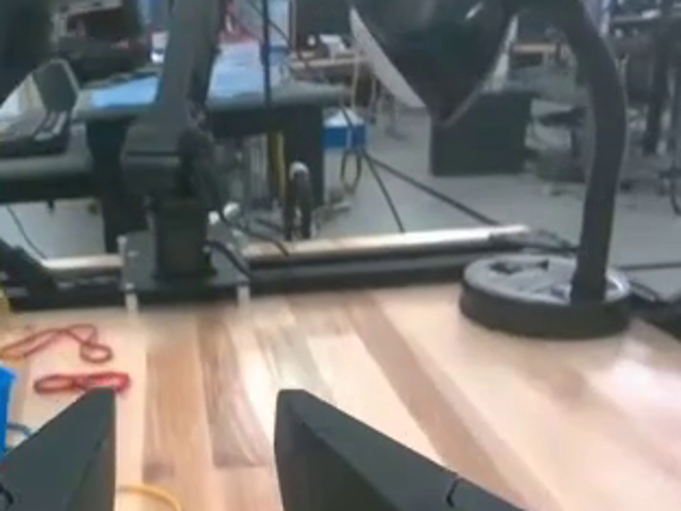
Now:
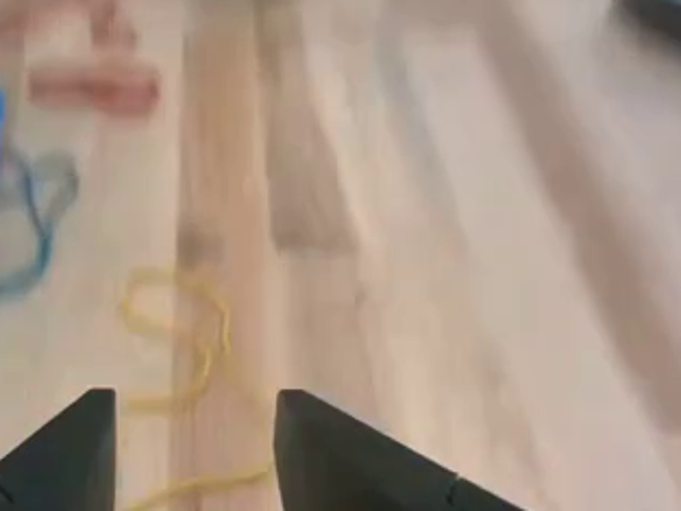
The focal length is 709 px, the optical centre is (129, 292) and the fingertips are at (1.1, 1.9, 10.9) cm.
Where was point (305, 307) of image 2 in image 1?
[238, 502]
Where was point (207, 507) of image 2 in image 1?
out of view
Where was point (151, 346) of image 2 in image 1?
out of view
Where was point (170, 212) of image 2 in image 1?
[137, 450]
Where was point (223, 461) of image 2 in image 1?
out of view
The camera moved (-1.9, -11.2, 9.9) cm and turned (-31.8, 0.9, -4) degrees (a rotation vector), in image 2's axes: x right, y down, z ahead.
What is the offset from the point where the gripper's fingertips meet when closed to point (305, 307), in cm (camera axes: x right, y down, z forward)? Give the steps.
Same point in image 1: (238, 502)
Lens distortion: small
Without the rotation = (238, 502) rotated by (31.8, -0.9, 4) degrees = (225, 105)
Disparity in y = 105 - 307 = -202 px
Pixels from centre = 105 - 292 = -187 px
Depth = (focal length * move down - pixels from centre * move ahead) / disparity = (709 * (-11.2) - (-187) * 9.9) / (-202) = (-7940.8 - (-1851.3)) / (-202) = -6089.5 / (-202) = 30.1 cm
Right of the camera = (x - centre x) * depth / focal length = (305 - 129) * 30.1 / 709 = 7.5 cm
Down from the camera = (y - centre y) * depth / focal length = (307 - 292) * 30.1 / 709 = 0.6 cm
Offset = (right, down, depth) - fingertips = (7.5, 0.6, 30.1) - (1.1, 1.9, 10.9) = (6.4, -1.3, 19.2) cm
Would the fingertips close on that exact spot? no
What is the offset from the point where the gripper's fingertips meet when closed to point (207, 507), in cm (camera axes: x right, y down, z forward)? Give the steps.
Same point in image 1: out of view, so can't triangulate
Depth by eye ~ 24.2 cm
Right of the camera = (x - centre x) * depth / focal length = (207 - 129) * 24.2 / 709 = 2.7 cm
Down from the camera = (y - centre y) * depth / focal length = (507 - 292) * 24.2 / 709 = 7.3 cm
Offset = (right, down, depth) - fingertips = (2.7, 7.3, 24.2) - (1.1, 1.9, 10.9) = (1.6, 5.4, 13.3) cm
Would the fingertips close on that exact spot? no
